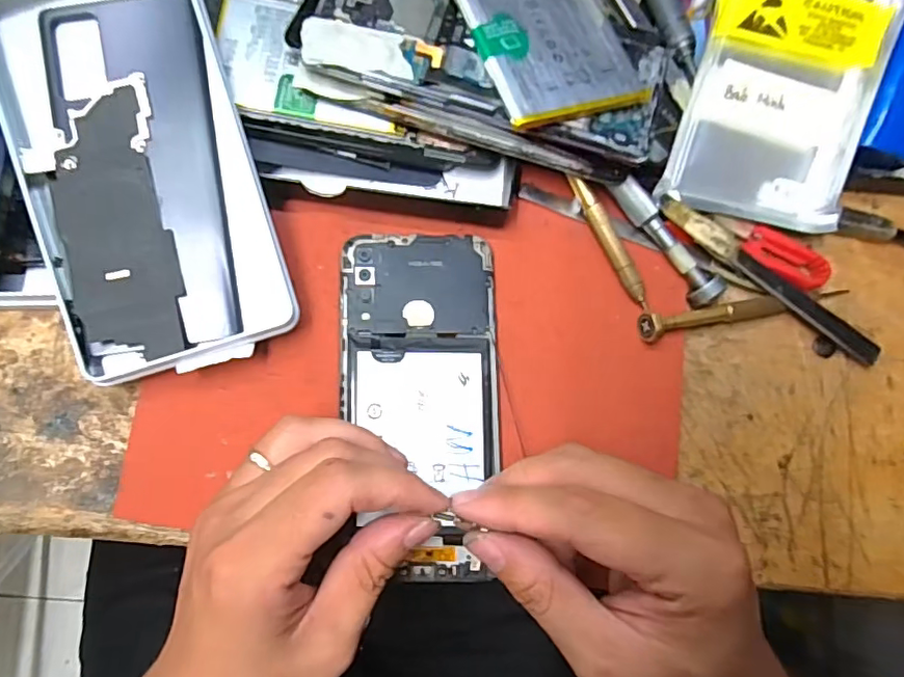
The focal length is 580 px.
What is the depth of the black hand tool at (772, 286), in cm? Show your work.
Edges: (661, 198), (876, 360)
Actual span across the line of sight ~ 13.0 cm
Span in the image = sqrt((876 - 661)**2 + (360 - 198)**2) = 269 px
Distance = focal length * actual span / span in the image = 580 * 13.0 / 269 = 28.0 cm
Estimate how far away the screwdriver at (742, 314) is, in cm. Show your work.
Edges: (638, 326), (846, 293)
Actual span across the line of sight ~ 10.2 cm
Span in the image = sqrt((846 - 638)**2 + (326 - 293)**2) = 211 px
Distance = focal length * actual span / span in the image = 580 * 10.2 / 211 = 28.0 cm
